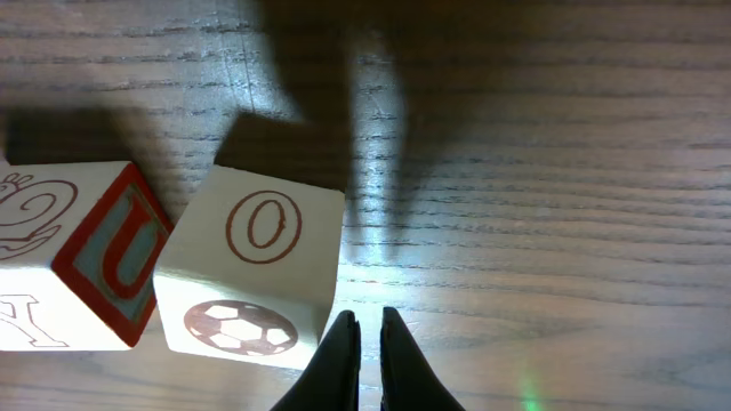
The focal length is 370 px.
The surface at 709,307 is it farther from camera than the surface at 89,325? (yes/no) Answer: Yes.
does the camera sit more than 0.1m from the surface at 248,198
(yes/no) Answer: No.
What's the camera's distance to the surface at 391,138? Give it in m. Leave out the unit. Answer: 0.075
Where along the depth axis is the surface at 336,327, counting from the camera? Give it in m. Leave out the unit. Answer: 0.083
